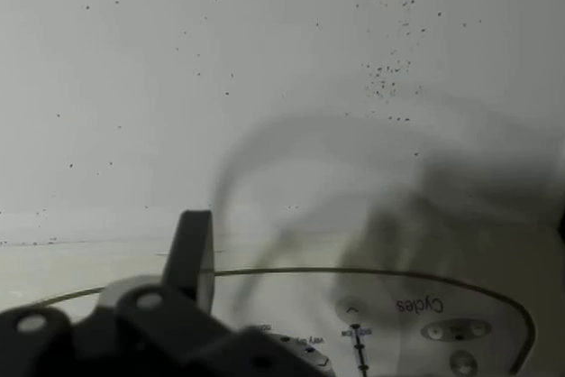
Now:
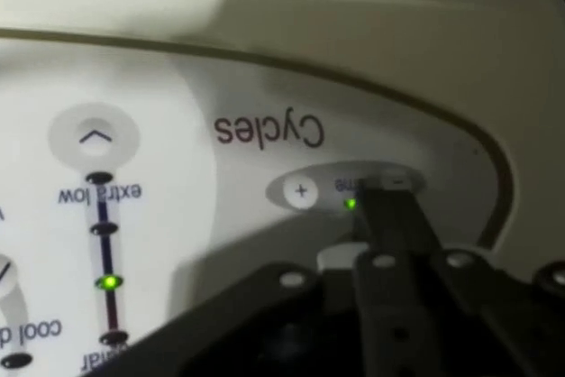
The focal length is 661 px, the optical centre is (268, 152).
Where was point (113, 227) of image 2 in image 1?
[362, 346]
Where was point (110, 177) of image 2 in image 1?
[358, 326]
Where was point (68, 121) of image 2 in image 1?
[341, 303]
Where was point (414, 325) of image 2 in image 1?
on the gripper
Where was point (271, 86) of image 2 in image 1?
[419, 286]
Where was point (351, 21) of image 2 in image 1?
[451, 254]
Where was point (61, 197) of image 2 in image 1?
[342, 333]
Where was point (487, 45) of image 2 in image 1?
[518, 262]
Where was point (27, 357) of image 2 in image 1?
out of view
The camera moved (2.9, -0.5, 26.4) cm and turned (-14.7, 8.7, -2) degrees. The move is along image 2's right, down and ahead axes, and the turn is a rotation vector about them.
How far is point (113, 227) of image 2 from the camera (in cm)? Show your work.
Same point in image 1: (362, 346)
Lens distortion: small
With the camera's turn undone = (362, 346) rotated by (14.7, -8.7, 2) degrees = (255, 171)
Disparity in x = 255 − 113 = 142 px
Pixels from centre = 255 − 268 = -13 px
Depth = (focal length × move right − pixels from centre × move ahead) / disparity = (661 × 2.9 − (-13) × 26.4) / 142 = (1916.9 − (-343.2)) / 142 = 2260.1 / 142 = 15.9 cm
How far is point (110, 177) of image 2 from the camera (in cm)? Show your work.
Same point in image 1: (358, 326)
Lens distortion: small
With the camera's turn undone = (358, 326) rotated by (14.7, -8.7, 2) degrees = (252, 153)
Disparity in x = 252 − 110 = 142 px
Pixels from centre = 252 − 268 = -16 px
Depth = (focal length × move right − pixels from centre × move ahead) / disparity = (661 × 2.9 − (-16) × 26.4) / 142 = (1916.9 − (-422.4)) / 142 = 2339.3 / 142 = 16.5 cm
